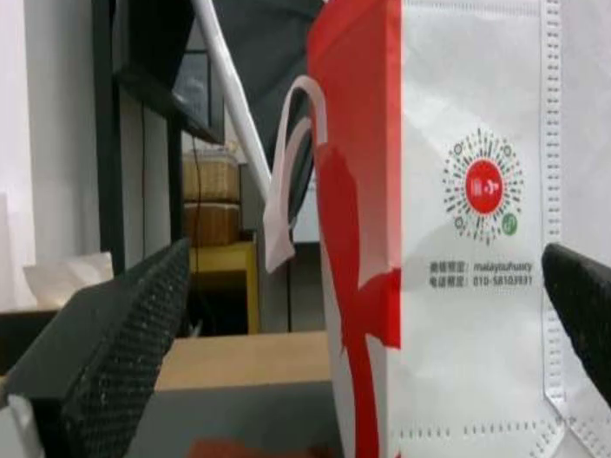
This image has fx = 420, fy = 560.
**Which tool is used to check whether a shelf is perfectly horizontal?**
A spirit level

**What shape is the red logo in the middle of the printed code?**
The red logo is round, like a circle.

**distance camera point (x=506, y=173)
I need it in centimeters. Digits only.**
23.6

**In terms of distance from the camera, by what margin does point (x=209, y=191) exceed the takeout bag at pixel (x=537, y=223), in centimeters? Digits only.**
218.0

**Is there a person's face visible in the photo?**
No, there isn't.

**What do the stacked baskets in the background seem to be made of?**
Woven wicker or a similar material

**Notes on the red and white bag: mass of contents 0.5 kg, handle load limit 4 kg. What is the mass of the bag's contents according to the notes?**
The notes give the mass of the contents as 0.5 kg.

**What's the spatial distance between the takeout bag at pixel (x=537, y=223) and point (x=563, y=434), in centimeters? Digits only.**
10.1

